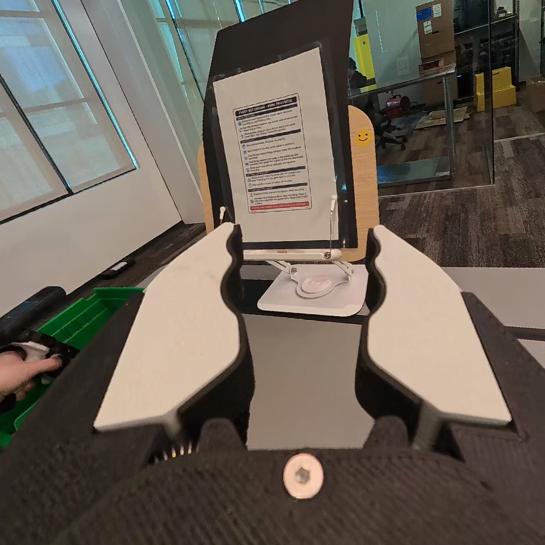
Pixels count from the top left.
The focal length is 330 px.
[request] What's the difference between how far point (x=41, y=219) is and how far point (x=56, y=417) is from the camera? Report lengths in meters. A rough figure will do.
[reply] Roughly 2.8 meters
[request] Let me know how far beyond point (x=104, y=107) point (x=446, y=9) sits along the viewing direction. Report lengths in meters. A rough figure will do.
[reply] Roughly 0.9 meters
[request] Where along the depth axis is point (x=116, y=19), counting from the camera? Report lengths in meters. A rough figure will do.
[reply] Roughly 2.9 meters
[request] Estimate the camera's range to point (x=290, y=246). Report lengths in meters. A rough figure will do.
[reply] Roughly 0.6 meters
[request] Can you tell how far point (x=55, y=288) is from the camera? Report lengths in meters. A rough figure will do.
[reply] Roughly 0.6 meters
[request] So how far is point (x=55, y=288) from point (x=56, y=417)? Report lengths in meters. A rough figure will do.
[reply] Roughly 0.6 meters
